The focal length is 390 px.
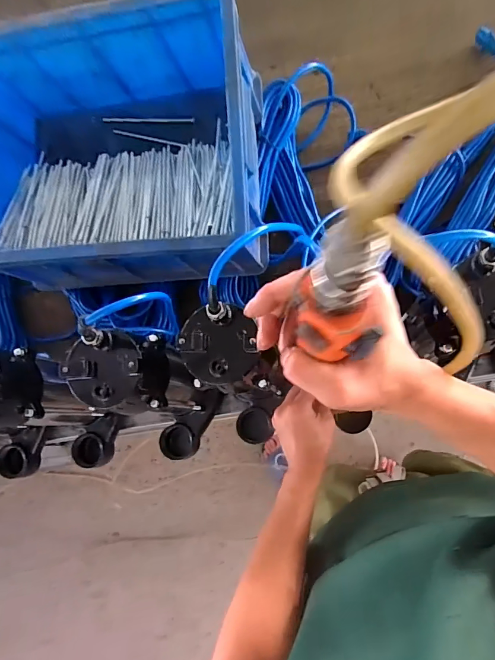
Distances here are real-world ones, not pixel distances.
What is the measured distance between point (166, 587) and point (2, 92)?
168.6 centimetres

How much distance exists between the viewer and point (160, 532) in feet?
4.833

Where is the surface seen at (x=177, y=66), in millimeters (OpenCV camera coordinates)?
(-88, -353, 632)

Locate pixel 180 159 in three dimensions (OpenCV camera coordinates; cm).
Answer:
(-9.1, -23.7, 63.8)

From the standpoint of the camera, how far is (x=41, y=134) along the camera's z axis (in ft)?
2.534

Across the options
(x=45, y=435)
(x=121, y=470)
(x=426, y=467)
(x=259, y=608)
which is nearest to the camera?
(x=259, y=608)

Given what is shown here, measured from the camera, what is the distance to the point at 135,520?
1.438m

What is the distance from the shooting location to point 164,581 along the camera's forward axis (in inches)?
61.16

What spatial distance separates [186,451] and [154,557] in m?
1.210

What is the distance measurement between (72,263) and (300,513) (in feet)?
1.542

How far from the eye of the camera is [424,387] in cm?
25.4

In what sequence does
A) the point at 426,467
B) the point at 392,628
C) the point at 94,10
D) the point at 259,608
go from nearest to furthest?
the point at 392,628
the point at 259,608
the point at 426,467
the point at 94,10

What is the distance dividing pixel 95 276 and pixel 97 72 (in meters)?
0.293

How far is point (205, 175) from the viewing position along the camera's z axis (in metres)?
0.609

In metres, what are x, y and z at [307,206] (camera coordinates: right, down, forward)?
(0.100, -0.184, 0.649)

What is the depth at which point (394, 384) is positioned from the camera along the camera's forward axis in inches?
9.91

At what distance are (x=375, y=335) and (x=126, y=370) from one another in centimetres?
28.8

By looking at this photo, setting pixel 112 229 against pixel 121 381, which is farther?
pixel 112 229

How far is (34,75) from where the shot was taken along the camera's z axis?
69.3 cm

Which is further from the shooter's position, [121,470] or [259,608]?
[121,470]

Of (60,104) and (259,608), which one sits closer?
(259,608)

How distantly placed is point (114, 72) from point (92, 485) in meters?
1.217

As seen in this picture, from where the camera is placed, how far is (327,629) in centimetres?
27.8
